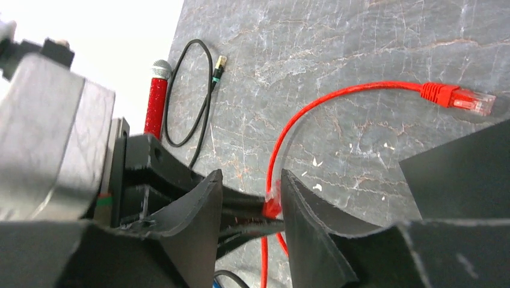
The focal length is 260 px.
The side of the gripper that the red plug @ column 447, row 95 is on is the right.
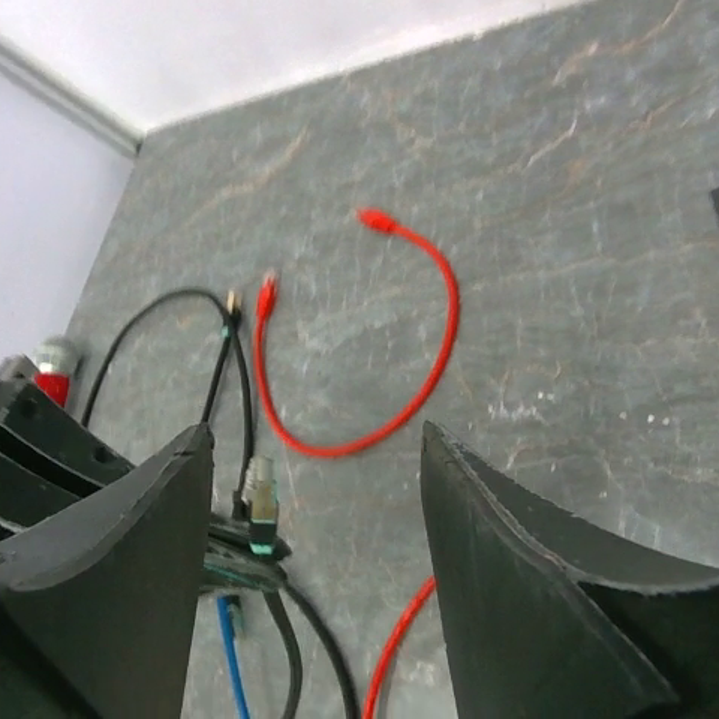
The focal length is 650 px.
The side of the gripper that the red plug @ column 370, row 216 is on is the right.
